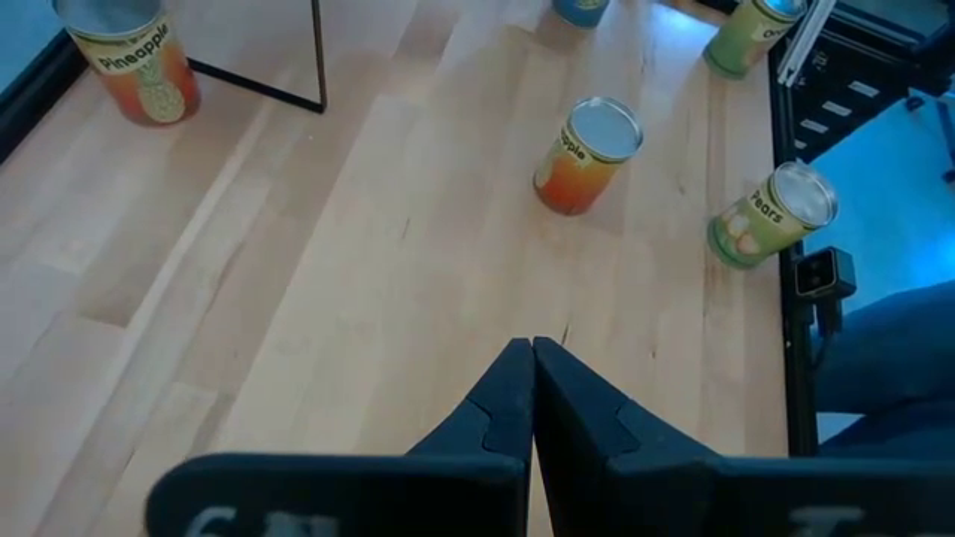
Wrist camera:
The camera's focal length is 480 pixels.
Considering the location of the green can at pixel (791, 208), what displacement along the camera's left/right, up/down and forward/back would the orange can at pixel (599, 142) need to reach it? Give it in inches. Use signs: + is right and up and forward. -> 7, -2, 1
Is the orange can at pixel (599, 142) too big across to fit between gripper fingers set to 4 inches? Yes or no? -> no
Would the green can at pixel (791, 208) turn out too wide for fingers spreading to 1 inch? Yes or no? -> yes
